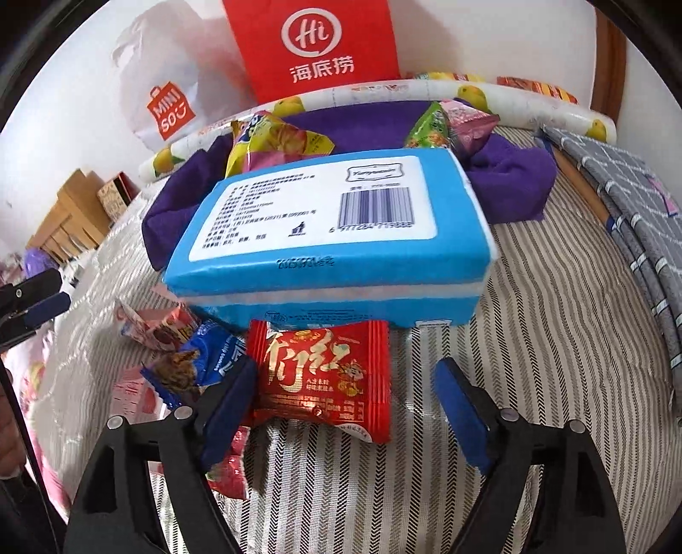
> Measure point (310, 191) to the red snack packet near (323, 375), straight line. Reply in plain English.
Straight-line distance, point (310, 191) to the red snack packet near (323, 375): 0.084 m.
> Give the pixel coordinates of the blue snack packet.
(200, 366)
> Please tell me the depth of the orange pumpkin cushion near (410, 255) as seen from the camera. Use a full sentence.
The camera can't see the orange pumpkin cushion from here.
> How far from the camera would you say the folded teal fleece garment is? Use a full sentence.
This image doesn't seem to have a folded teal fleece garment in it.
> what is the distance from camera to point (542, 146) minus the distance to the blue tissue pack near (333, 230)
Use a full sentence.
Along the optical axis, point (542, 146) is offset behind the blue tissue pack near (333, 230) by 0.120 m.
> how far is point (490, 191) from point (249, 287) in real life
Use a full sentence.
The vector from point (249, 287) to point (490, 191) has a length of 0.157 m.
